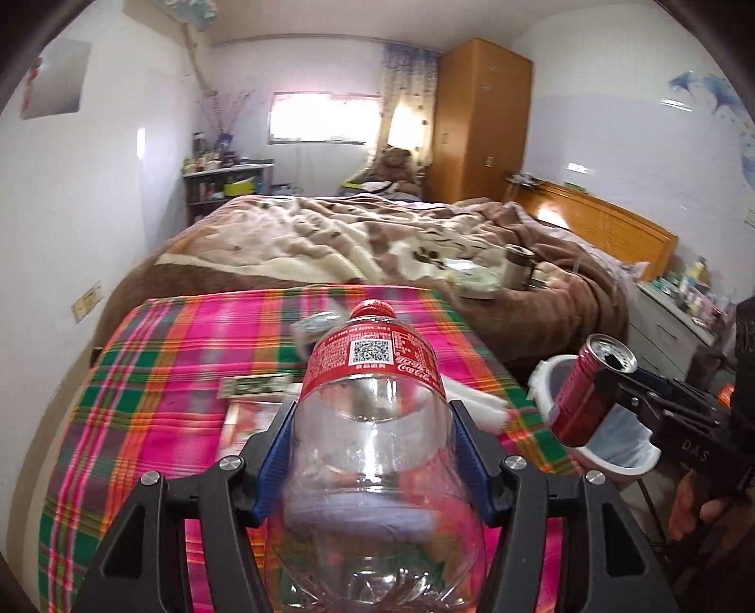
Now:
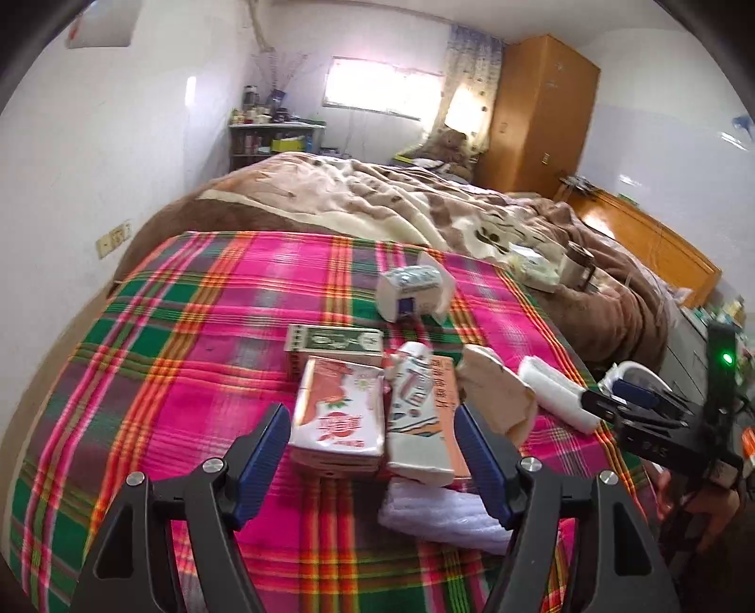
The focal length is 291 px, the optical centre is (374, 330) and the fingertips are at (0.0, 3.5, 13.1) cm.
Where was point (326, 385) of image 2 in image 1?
[245, 421]
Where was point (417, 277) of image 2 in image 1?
[321, 324]
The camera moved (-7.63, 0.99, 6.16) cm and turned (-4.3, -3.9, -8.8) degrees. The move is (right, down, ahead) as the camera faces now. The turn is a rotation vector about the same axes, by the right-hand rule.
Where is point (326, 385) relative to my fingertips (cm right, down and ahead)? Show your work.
In image 1: (245, 421)
Lens distortion: too large to triangulate
Estimated depth ≈ 17.6 cm
Right of the camera = (x - centre x) · depth / focal length = (326 - 374) · 17.6 / 291 = -2.9 cm
Down from the camera = (y - centre y) · depth / focal length = (385 - 330) · 17.6 / 291 = 3.3 cm
Offset = (right, down, depth) - fingertips = (-2.9, 3.3, 17.6) - (0.0, 3.5, 13.1) = (-2.9, -0.2, 4.5) cm
If I closed now, would that point be between the fingertips? no
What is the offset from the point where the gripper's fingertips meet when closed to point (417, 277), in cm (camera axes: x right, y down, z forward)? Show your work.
In image 1: (321, 324)
Lens distortion: small
With the camera's turn undone = (321, 324) rotated by (4.3, 3.9, 8.8) degrees = (344, 296)
Disparity in x = 344 - 417 = -73 px
Pixels from centre = 344 - 374 = -30 px
Depth = (focal length · move right - pixels from centre · move ahead) / disparity = (291 · (-7.63) - (-30) · 6.16) / (-73) = (-2220.33 - (-184.8)) / (-73) = -2035.53 / (-73) = 27.9 cm
Right of the camera = (x - centre x) · depth / focal length = (417 - 374) · 27.9 / 291 = 4.1 cm
Down from the camera = (y - centre y) · depth / focal length = (277 - 330) · 27.9 / 291 = -5.1 cm
Offset = (right, down, depth) - fingertips = (4.1, -5.1, 27.9) - (0.0, 3.5, 13.1) = (4.1, -8.6, 14.8) cm
If I closed now, would that point be between the fingertips? no
